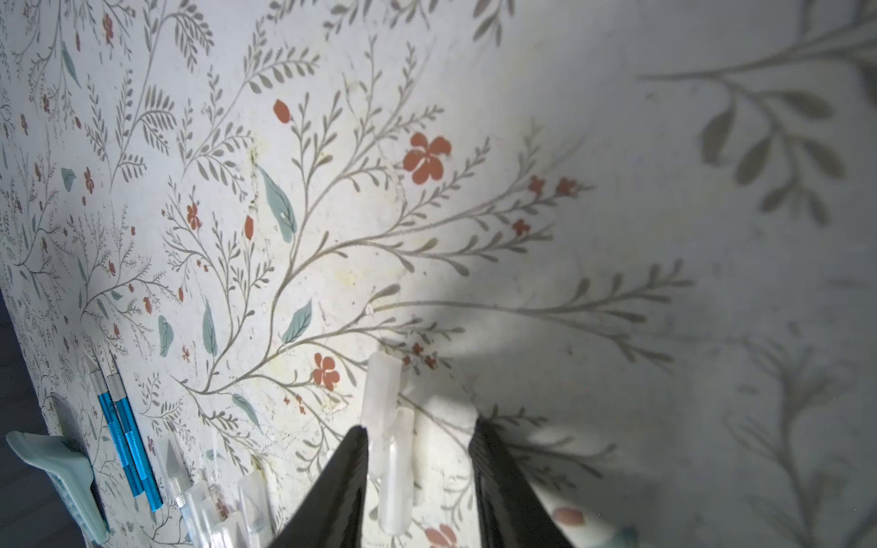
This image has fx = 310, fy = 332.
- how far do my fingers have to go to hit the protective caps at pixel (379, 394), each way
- left by 0.016 m, up by 0.004 m, forward by 0.014 m
